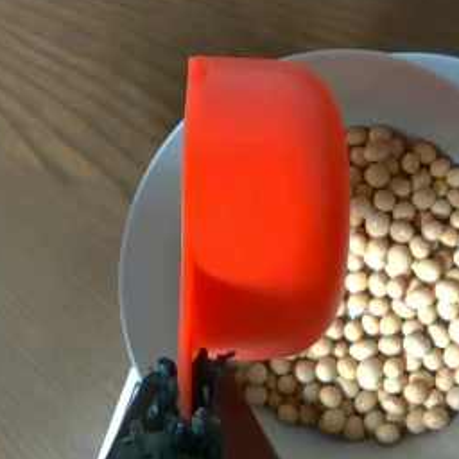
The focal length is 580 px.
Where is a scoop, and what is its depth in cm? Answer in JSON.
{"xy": [262, 160], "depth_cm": 9.6}
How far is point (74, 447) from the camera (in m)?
0.29
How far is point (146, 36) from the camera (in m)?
0.31
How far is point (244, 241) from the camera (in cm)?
9.5
